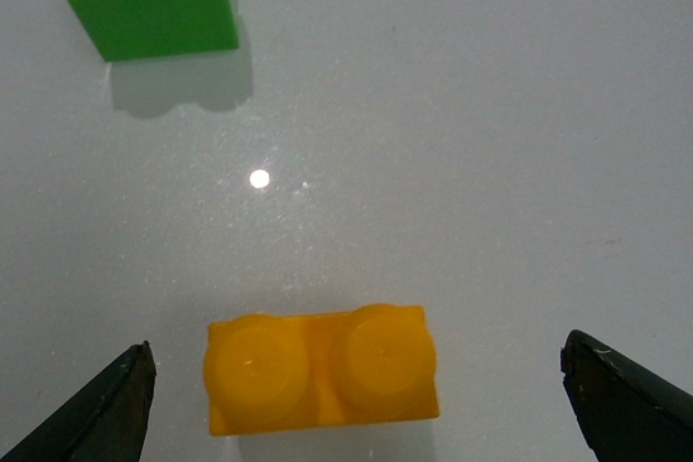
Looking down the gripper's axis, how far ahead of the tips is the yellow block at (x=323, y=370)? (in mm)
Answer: 22 millimetres
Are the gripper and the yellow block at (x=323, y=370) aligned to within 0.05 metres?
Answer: Yes
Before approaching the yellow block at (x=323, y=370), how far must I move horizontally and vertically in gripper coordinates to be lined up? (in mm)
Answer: 2 millimetres left / 32 millimetres down
